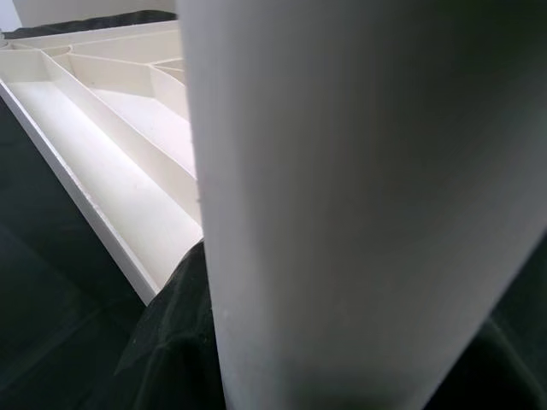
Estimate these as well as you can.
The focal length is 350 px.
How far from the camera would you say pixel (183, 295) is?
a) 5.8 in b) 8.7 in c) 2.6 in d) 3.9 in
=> c)
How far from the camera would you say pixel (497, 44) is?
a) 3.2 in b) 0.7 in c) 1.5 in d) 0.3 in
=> c)
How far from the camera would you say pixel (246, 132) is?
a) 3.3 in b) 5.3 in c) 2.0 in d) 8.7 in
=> c)
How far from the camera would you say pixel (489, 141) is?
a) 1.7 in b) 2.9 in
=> a)
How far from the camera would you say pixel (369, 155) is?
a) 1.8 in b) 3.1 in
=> a)
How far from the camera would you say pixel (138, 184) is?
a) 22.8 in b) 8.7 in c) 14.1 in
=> b)
